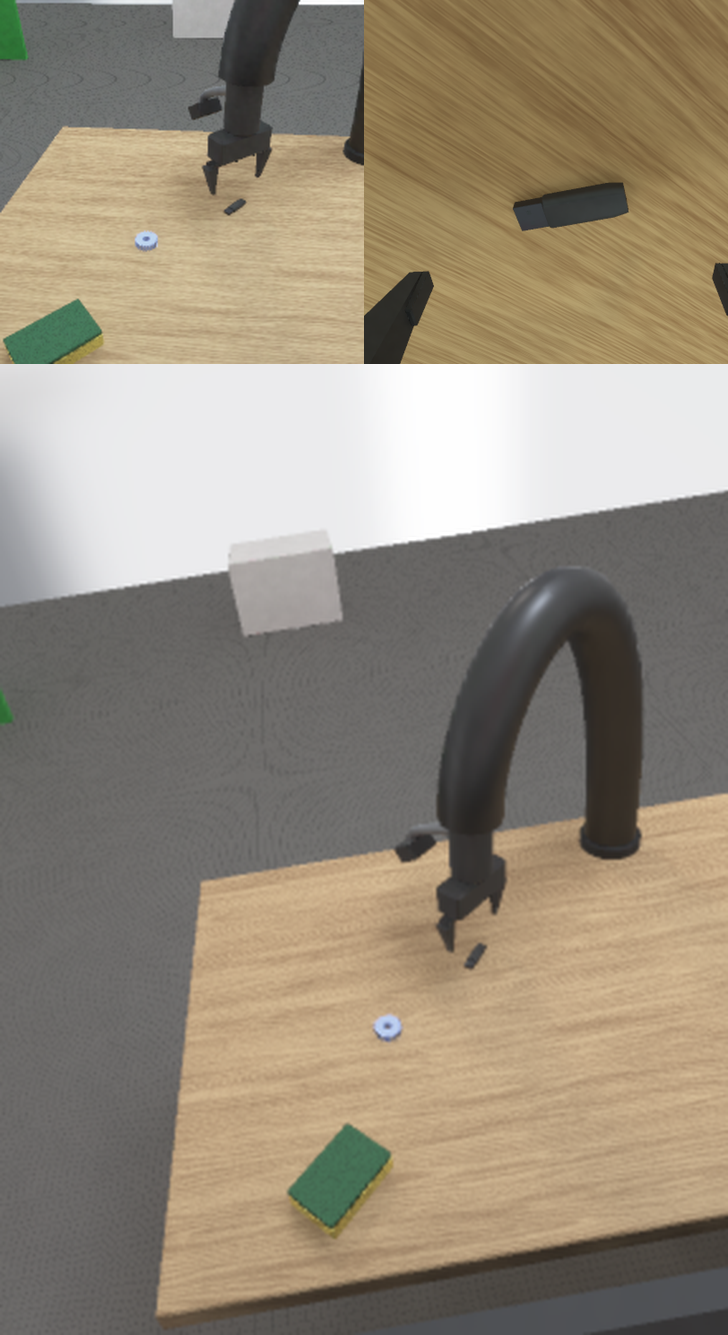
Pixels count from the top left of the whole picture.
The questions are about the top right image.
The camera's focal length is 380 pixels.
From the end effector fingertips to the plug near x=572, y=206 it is thirty-six millimetres.
